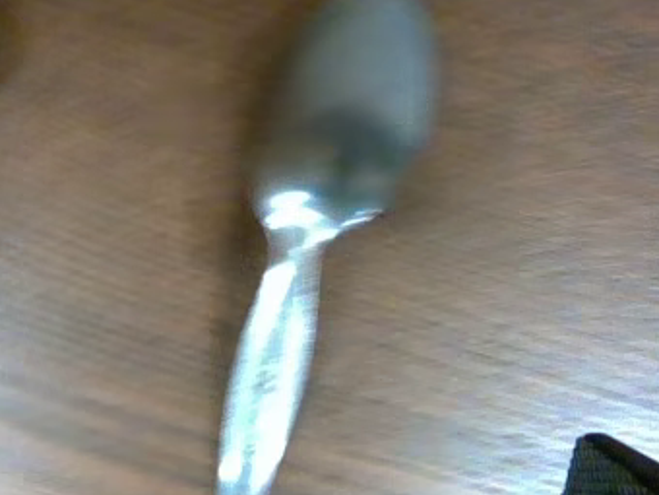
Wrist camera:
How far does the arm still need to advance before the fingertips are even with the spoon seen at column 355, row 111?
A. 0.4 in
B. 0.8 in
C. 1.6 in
C
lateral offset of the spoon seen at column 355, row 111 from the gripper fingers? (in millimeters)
Right by 15 mm
